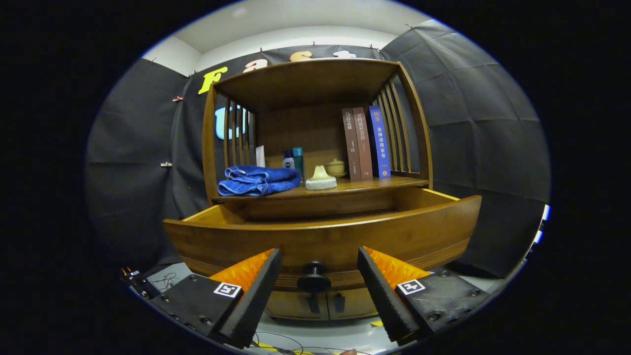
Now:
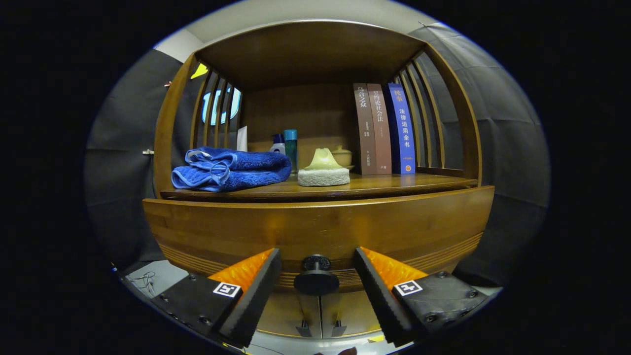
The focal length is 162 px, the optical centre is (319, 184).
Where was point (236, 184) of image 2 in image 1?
[270, 191]
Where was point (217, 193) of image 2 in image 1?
[260, 197]
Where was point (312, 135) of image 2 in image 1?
[313, 149]
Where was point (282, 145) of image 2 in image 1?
[291, 159]
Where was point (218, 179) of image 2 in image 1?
[260, 189]
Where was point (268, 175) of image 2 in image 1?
[286, 184]
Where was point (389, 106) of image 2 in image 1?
[369, 126]
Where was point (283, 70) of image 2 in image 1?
[286, 98]
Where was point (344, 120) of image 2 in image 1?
[338, 135]
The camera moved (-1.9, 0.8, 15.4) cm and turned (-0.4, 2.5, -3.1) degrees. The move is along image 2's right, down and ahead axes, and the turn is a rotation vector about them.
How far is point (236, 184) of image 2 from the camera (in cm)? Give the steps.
Same point in image 1: (270, 191)
Lens distortion: too large to triangulate
Depth ≈ 18.6 cm
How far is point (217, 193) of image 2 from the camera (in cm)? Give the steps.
Same point in image 1: (260, 197)
Lens distortion: too large to triangulate
Depth ≈ 17.5 cm
